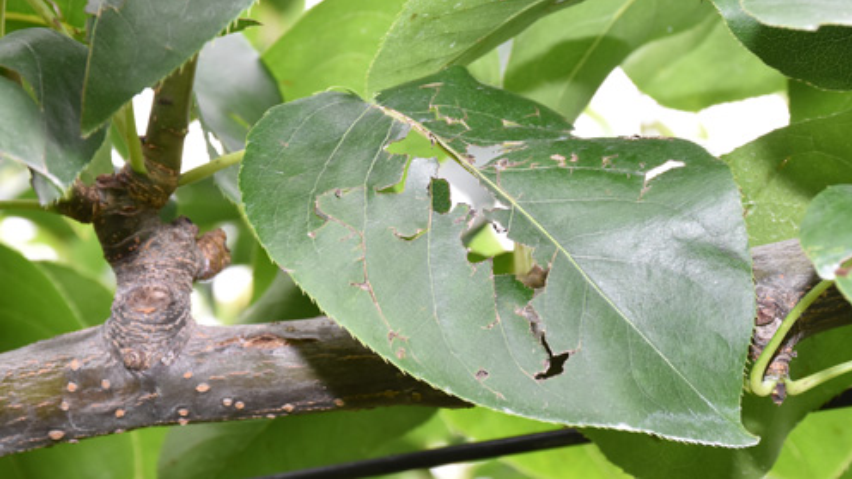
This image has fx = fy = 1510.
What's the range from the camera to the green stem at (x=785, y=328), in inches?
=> 10.8
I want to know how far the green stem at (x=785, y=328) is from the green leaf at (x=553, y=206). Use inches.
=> 1.9
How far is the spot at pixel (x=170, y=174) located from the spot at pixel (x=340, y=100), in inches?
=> 1.6
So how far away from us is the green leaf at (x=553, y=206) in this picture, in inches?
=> 11.1
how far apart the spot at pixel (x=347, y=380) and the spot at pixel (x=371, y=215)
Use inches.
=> 1.4
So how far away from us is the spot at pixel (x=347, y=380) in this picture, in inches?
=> 11.6
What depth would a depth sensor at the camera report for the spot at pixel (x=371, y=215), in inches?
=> 11.1
